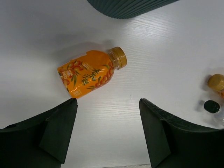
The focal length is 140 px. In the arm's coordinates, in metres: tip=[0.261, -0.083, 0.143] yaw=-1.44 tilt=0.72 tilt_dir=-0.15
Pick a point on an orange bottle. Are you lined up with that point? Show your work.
Orange bottle: pixel (91, 72)
Spot straight below the gripper: (97, 86)
Offset right in the picture ≈ -0.009 m
Offset up in the picture ≈ 0.022 m
Picture right, in the arm's axes = (cos(yaw), sin(yaw)) = (cos(-1.44), sin(-1.44)) = (0.130, -0.991)
Picture up, in the arm's axes = (-sin(yaw), cos(yaw)) = (0.991, 0.130)
Move = offset right · picture right + offset up · picture up = -0.009 · (0.130, -0.991) + 0.022 · (0.991, 0.130) = (0.021, 0.012) m
Target = tip + move = (0.261, -0.083) + (0.021, 0.012) = (0.282, -0.071) m
Distance to move = √(0.021² + 0.012²) = 0.024 m
Lined up (within 0.02 m)? 0.024 ≥ 0.02, so no
